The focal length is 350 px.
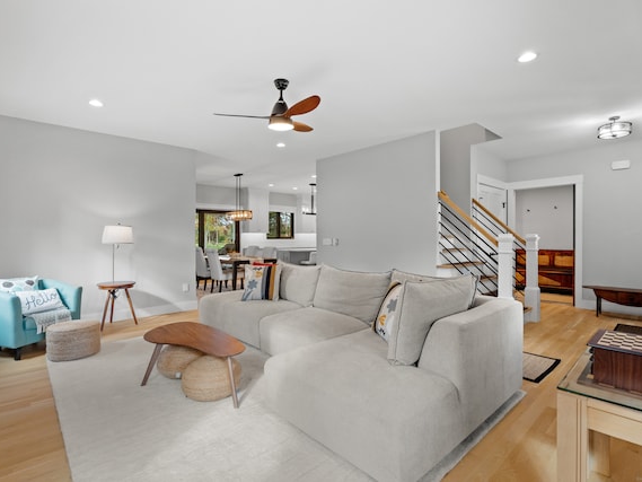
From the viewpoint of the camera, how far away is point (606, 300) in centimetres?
529

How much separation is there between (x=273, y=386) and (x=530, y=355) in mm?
2707

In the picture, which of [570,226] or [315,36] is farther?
[570,226]

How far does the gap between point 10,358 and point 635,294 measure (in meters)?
7.50

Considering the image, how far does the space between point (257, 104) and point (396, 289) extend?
2.48m

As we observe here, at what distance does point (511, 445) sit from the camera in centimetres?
196

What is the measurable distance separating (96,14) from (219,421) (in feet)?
8.94

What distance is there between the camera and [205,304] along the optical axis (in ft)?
13.2

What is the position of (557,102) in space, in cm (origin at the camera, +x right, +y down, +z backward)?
(254, -149, -375)

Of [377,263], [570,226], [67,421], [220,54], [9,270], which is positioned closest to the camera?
[67,421]

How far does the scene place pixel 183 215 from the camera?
5433 millimetres

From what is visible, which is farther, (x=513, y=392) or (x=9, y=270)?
(x=9, y=270)

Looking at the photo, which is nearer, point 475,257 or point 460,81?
point 460,81

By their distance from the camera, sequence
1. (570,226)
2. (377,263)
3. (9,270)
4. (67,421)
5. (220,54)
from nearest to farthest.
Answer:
(67,421)
(220,54)
(9,270)
(377,263)
(570,226)

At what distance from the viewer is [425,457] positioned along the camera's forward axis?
163 cm

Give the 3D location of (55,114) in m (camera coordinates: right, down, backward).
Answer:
(-3.08, -1.47, -3.96)

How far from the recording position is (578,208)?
5.80 m

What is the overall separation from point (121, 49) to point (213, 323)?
278 centimetres

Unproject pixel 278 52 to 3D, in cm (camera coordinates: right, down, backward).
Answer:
(-33, -146, -268)

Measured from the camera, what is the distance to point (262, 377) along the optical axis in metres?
2.81

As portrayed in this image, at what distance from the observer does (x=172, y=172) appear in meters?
5.32

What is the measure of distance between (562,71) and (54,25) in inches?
157

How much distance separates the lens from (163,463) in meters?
1.78
